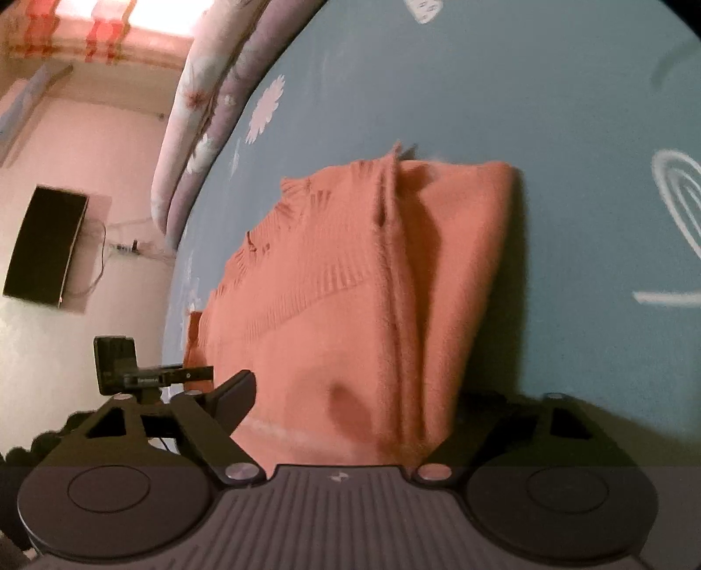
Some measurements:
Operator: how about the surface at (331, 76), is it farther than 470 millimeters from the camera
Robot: no
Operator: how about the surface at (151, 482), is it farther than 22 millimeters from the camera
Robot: yes
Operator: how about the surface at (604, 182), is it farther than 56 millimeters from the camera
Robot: yes
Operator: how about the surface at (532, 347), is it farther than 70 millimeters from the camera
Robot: yes
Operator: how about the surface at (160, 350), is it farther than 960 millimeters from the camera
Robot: yes
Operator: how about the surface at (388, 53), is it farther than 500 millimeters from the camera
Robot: no
